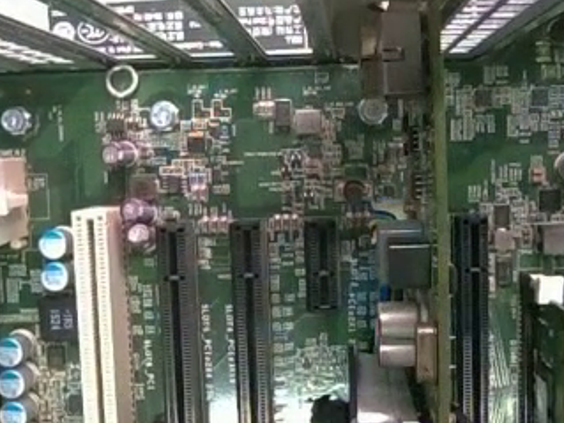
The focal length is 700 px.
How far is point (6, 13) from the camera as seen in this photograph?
0.408 ft

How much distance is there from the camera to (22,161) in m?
0.200

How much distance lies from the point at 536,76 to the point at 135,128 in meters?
0.113

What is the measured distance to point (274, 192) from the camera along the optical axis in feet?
0.646

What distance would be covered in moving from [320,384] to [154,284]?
55 millimetres

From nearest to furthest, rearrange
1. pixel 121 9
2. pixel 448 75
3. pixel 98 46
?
pixel 121 9, pixel 98 46, pixel 448 75

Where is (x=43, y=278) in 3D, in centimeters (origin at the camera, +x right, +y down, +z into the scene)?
(-6.5, 1.8, 19.7)

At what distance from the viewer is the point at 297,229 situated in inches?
7.78

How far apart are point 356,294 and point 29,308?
9.3 centimetres

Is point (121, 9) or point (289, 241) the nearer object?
point (121, 9)

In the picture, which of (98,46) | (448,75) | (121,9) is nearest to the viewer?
(121,9)

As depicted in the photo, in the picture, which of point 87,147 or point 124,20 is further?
point 87,147

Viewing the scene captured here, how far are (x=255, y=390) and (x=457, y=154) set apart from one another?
8.8cm

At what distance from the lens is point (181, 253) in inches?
7.75

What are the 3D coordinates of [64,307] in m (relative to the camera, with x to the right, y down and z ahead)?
(-0.060, 0.027, 0.200)

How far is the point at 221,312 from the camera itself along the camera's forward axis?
0.201 meters

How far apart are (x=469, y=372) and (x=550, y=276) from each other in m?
0.037

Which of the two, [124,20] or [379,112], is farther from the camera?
[379,112]

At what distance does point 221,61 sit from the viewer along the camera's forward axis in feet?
0.630

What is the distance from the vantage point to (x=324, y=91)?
19.3 centimetres

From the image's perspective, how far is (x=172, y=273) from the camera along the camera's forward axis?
19.8 cm

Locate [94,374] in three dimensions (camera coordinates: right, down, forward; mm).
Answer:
(-50, 44, 194)

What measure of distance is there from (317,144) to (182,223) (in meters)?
0.044
